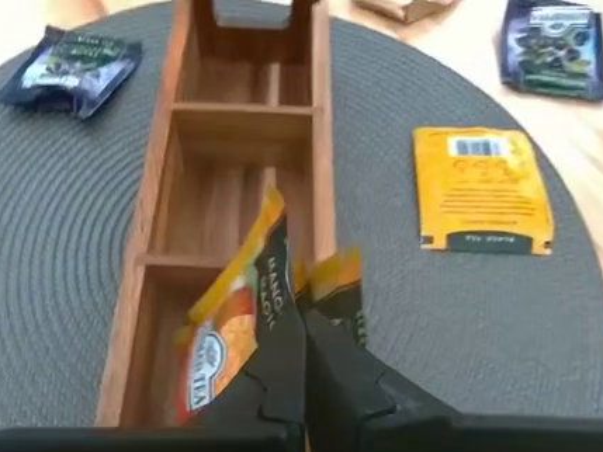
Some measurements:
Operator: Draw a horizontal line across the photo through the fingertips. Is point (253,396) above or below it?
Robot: below
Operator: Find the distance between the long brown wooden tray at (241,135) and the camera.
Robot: 21.6 cm
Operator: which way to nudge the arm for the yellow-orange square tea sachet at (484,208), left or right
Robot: right
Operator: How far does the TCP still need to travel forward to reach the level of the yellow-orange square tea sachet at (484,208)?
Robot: 13.0 cm
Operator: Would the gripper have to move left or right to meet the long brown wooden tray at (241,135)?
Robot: left
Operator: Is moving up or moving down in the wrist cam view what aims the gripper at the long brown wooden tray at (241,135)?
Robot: up
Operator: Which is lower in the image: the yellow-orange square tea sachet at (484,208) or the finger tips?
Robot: the finger tips
